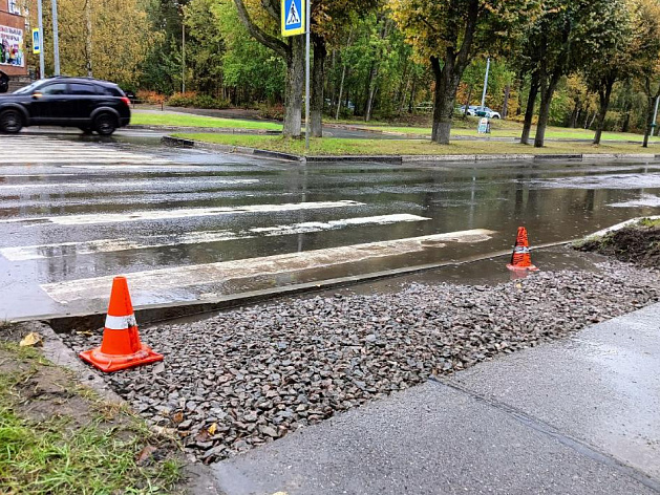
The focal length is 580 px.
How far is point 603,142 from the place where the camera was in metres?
42.6

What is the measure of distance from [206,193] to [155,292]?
222 inches

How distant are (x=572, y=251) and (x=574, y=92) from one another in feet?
237

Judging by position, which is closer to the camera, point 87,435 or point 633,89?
point 87,435

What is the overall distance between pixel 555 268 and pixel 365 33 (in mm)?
42020

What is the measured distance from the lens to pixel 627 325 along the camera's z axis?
5214 millimetres

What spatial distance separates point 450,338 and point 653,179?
18152mm

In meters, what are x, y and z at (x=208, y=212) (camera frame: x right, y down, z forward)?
(-1.94, -0.56, 9.31)

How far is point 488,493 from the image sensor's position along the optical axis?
2.78m

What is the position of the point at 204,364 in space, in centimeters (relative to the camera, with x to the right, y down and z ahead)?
(-84, 78, 389)

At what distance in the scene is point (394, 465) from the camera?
2.97m

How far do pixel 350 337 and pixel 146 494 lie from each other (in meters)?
2.19

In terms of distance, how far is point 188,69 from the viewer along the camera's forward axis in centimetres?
6013

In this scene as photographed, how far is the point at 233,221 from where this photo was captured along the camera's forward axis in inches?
346

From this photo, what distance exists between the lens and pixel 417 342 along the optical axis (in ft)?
14.7

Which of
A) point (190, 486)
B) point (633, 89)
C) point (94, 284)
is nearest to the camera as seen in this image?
point (190, 486)

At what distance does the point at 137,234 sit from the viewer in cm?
769

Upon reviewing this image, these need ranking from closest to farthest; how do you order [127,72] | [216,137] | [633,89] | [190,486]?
1. [190,486]
2. [216,137]
3. [127,72]
4. [633,89]

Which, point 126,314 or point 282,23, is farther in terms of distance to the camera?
point 282,23

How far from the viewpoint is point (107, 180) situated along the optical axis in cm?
1170

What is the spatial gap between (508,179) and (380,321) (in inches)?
511

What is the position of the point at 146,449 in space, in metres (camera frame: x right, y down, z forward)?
(-0.90, 0.99, 2.85)

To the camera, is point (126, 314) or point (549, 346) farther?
point (549, 346)
